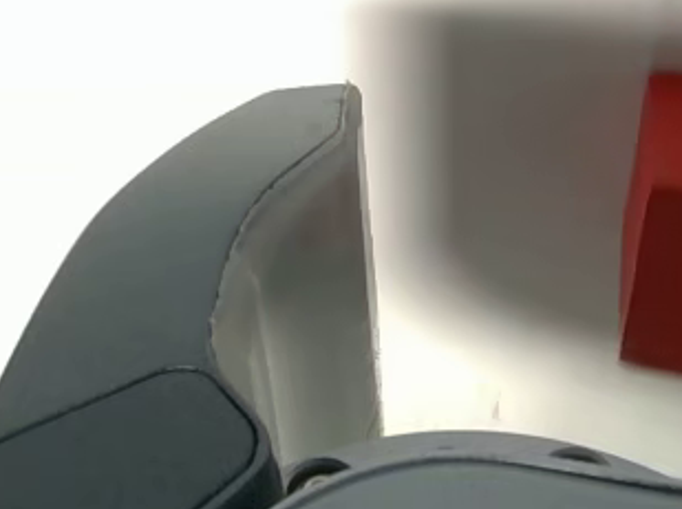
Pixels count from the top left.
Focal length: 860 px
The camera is 15.8 cm above the table.
